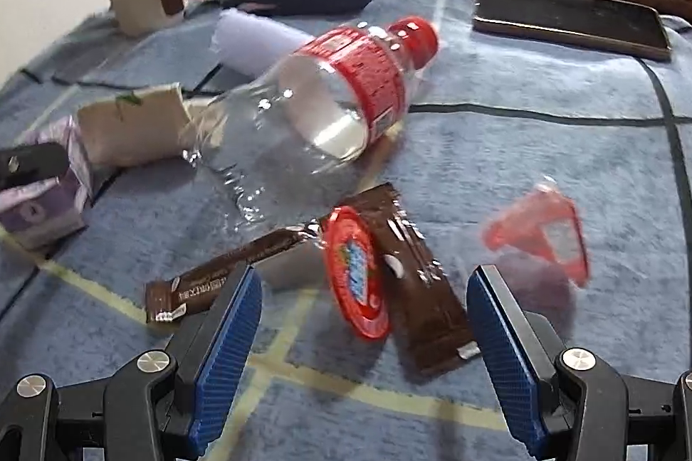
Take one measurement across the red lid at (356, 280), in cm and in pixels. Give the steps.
True size ≈ 4.6 cm
Opposite edges: (341, 206), (369, 340)
Size in pixels = √((369 − 341)² + (340 − 206)²) = 137 px
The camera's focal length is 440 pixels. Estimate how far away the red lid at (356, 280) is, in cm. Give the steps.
Distance from the camera = focal length × true size ÷ size in pixels = 440 × 4.6 ÷ 137 = 14.8 cm
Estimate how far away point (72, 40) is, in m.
0.400
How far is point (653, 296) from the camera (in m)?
0.138
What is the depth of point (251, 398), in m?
0.138
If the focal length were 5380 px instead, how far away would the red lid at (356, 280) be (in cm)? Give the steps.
Distance from the camera = focal length × true size ÷ size in pixels = 5380 × 4.6 ÷ 137 = 180.6 cm
